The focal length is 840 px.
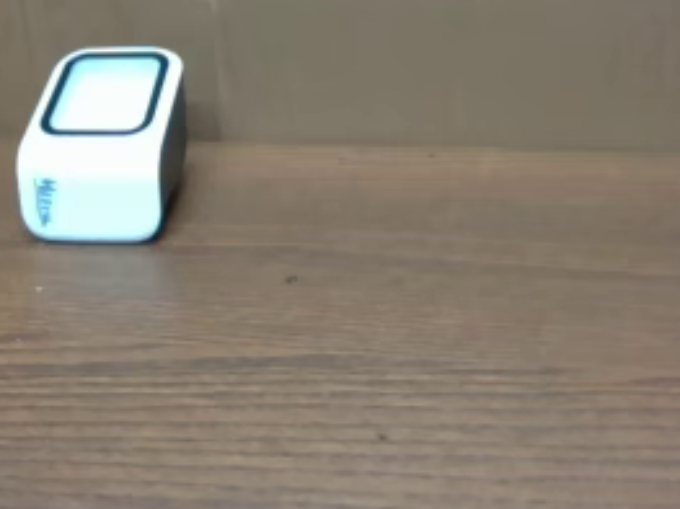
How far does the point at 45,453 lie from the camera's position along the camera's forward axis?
1.187ft

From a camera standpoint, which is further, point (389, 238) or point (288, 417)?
point (389, 238)

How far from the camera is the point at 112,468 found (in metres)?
0.354

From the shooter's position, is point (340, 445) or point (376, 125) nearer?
point (340, 445)

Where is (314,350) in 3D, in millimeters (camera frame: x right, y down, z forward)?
(-14, 47, 423)

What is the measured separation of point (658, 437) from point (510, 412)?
61 millimetres

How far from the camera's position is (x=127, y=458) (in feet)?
1.182

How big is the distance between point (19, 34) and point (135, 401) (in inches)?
14.79

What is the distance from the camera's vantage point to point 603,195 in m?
0.565

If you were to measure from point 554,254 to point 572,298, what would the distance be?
0.153 feet

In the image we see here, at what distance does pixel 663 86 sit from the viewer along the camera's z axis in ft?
1.959

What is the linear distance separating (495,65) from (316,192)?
0.160 meters

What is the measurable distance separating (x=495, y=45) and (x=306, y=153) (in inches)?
6.24

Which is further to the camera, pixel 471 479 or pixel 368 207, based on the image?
pixel 368 207

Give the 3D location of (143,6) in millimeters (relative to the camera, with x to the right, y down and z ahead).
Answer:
(-148, -187, 609)

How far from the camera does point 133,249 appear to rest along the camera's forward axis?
51.3 cm

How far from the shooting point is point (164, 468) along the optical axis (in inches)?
13.95

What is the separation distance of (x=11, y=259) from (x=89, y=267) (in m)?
0.051

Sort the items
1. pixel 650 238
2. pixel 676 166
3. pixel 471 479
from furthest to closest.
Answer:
pixel 676 166
pixel 650 238
pixel 471 479

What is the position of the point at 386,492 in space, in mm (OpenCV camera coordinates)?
(18, 93, 343)

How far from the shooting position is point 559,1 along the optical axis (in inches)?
22.63

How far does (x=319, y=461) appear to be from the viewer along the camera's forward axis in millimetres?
359

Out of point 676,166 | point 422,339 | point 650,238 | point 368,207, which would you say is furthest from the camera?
point 676,166
